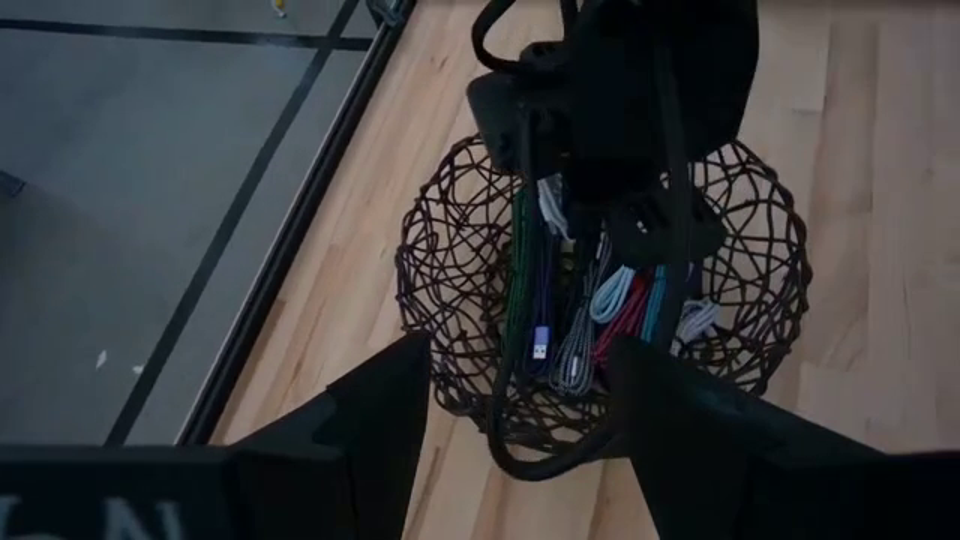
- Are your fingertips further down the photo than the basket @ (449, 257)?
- Yes.
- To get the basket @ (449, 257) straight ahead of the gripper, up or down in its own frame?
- It's down in the gripper's frame.
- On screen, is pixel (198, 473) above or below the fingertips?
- Pixel (198, 473) appears below the fingertips in the picture.
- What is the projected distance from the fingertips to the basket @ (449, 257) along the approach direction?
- Something like 15.4 in.
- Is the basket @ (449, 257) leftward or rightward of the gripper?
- left
